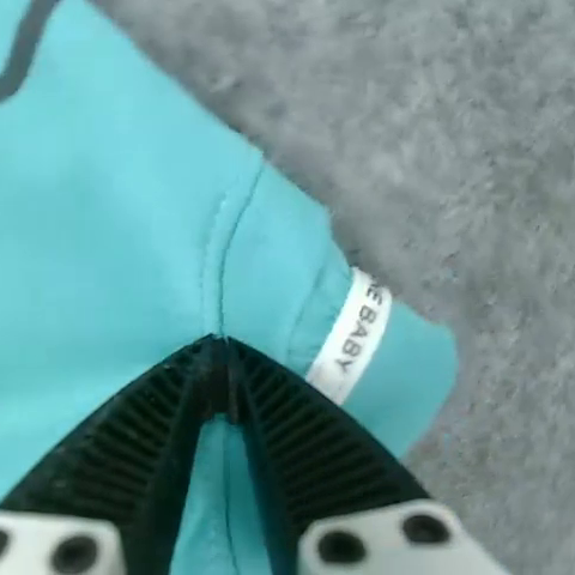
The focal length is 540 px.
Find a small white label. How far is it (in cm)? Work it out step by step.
Position in the image: (351, 337)
Opposite edges: (332, 329), (376, 348)
Size in the image = √((376 - 332)² + (348 - 329)²) = 48 px
Physical size ≈ 1.2 cm
Distance from the camera = focal length · physical size / size in the image = 540 · 1.2 / 48 = 13.5 cm
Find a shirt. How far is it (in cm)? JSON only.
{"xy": [64, 240], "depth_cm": 11.3}
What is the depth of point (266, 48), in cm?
12.0
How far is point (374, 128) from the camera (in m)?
0.128
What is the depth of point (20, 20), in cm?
10.4
